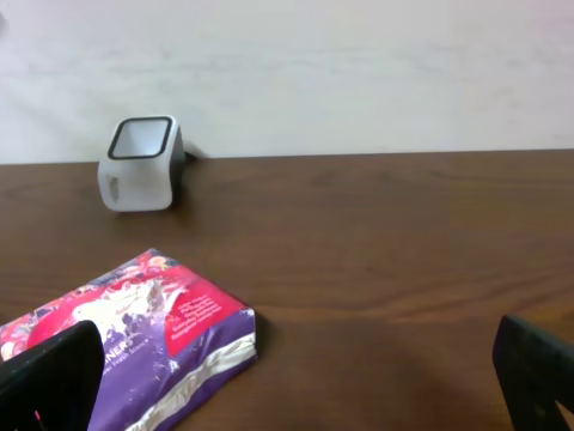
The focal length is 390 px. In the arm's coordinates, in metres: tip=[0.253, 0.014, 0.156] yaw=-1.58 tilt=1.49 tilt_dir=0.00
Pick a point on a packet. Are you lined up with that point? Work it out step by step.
Packet: at (130, 329)
Spot straight below the gripper: below the image
Error right in the image ≈ -0.104 m
Error up in the image ≈ 0.102 m
Image right, in the arm's axes = (cos(yaw), sin(yaw)) = (cos(-1.58), sin(-1.58)) = (-0.009, -1.000)
Image up, in the arm's axes = (-sin(yaw), cos(yaw)) = (1.000, -0.009)
Move = error right × image right + error up × image up = -0.104 × (-0.009, -1.000) + 0.102 × (1.000, -0.009) = (0.103, 0.103) m
Goal = tip + move = (0.253, 0.014) + (0.103, 0.103) = (0.356, 0.117) m
Length of the move = √(0.103² + 0.103²) = 0.146 m
Lined up (within 0.02 m)? 0.146 ≥ 0.02, so no
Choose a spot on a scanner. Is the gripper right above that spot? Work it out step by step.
Scanner: at (142, 162)
Spot straight below the gripper: below the image
Error right in the image ≈ -0.186 m
Error up in the image ≈ 0.364 m
Image right, in the arm's axes = (cos(yaw), sin(yaw)) = (cos(-1.58), sin(-1.58)) = (-0.009, -1.000)
Image up, in the arm's axes = (-sin(yaw), cos(yaw)) = (1.000, -0.009)
Move = error right × image right + error up × image up = -0.186 × (-0.009, -1.000) + 0.364 × (1.000, -0.009) = (0.366, 0.183) m
Goal = tip + move = (0.253, 0.014) + (0.366, 0.183) = (0.619, 0.197) m
Length of the move = √(0.366² + 0.183²) = 0.409 m
Lined up (within 0.02 m)? 0.409 ≥ 0.02, so no
